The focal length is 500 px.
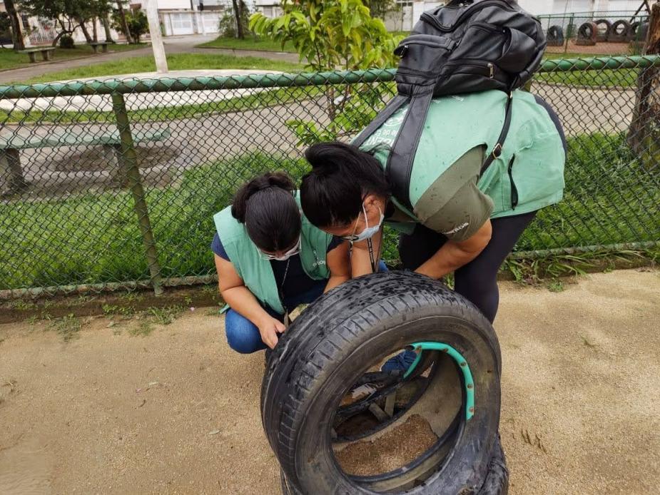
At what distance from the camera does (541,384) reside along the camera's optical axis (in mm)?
2309

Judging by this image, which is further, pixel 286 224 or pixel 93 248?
pixel 93 248

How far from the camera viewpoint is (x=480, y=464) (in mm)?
1732

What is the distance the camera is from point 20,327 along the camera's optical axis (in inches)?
115

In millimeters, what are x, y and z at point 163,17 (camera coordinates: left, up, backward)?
(14755, 20335, -44593)

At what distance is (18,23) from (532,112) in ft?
100

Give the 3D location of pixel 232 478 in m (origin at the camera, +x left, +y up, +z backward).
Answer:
(0.37, -0.87, -1.91)

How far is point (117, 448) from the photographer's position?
6.81ft

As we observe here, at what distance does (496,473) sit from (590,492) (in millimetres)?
365

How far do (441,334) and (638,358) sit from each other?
5.00 feet

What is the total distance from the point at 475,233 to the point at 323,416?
72cm

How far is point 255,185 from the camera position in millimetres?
1738

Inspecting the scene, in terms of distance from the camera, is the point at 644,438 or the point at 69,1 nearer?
the point at 644,438

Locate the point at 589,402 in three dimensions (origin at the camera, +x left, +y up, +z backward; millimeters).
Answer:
(-1122, -670, -2180)

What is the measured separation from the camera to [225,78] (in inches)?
101

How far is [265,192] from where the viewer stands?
5.45 ft

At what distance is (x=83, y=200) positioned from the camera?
377cm

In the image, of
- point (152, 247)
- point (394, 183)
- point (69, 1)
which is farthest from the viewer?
point (69, 1)

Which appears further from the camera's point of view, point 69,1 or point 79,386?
point 69,1

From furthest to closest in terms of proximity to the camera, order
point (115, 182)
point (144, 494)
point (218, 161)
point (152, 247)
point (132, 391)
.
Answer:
point (115, 182) > point (218, 161) > point (152, 247) > point (132, 391) > point (144, 494)

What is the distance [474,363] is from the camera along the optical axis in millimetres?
1622

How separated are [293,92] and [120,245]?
156cm

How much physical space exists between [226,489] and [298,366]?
0.80 m
